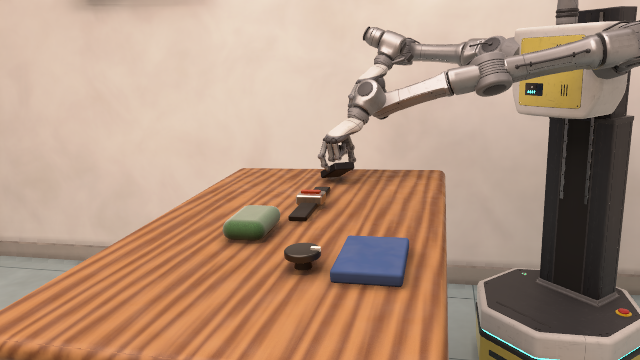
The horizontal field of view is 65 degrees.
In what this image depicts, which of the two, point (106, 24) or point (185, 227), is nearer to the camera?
point (185, 227)

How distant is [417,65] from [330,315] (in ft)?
5.943

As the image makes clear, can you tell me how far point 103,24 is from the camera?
2643 millimetres

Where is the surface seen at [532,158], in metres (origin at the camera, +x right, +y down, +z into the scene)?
(0.984, -0.100, 2.307)

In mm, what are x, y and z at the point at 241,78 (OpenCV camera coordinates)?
(-400, -517, 2539)

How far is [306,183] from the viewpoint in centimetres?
148.1

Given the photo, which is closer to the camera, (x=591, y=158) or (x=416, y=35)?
(x=591, y=158)

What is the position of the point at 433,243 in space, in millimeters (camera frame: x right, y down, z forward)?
(223, 125, 978)

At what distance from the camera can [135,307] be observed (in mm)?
776

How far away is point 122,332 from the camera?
70.5 cm

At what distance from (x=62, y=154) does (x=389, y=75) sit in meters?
1.943

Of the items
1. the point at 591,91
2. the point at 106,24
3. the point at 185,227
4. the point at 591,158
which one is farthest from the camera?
the point at 106,24

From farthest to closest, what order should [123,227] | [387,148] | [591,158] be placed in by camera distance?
1. [123,227]
2. [387,148]
3. [591,158]

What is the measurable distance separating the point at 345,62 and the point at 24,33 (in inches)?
71.65

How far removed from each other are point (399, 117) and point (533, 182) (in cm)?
69.4

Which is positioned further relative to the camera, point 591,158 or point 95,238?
point 95,238

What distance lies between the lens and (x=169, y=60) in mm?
2607

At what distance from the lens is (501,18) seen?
2192mm

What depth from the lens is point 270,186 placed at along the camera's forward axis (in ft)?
4.808

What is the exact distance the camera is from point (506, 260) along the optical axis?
8.047 ft

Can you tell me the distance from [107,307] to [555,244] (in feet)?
5.260

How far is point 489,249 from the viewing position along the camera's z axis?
8.068 ft

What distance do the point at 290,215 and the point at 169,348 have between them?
0.517m
